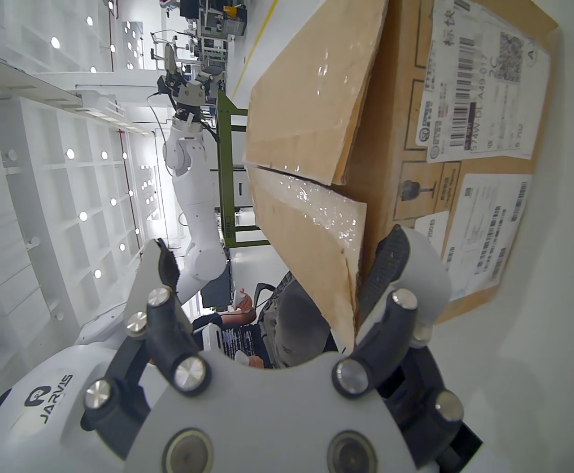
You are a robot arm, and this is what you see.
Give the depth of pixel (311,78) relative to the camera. 14.7 centimetres
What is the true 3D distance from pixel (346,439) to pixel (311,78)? 18.5 centimetres
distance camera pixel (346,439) 4.6 centimetres
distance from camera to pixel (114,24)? 507.7 centimetres
